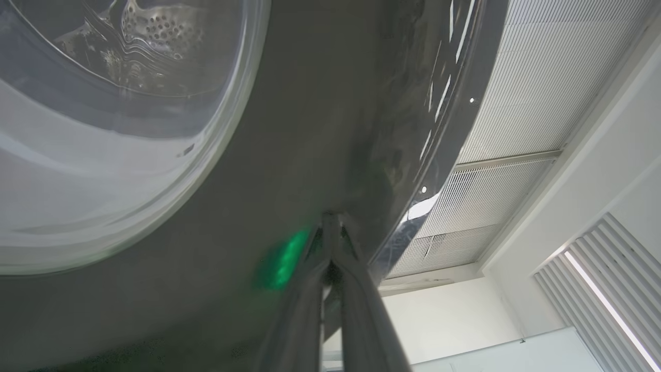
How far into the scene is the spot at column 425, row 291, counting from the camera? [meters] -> 2.4 m
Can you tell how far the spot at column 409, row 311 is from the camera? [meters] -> 2.3 m
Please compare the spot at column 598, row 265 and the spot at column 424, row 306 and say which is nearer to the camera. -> the spot at column 598, row 265
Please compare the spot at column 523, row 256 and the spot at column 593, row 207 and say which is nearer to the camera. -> the spot at column 593, row 207
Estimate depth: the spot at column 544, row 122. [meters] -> 1.5 m
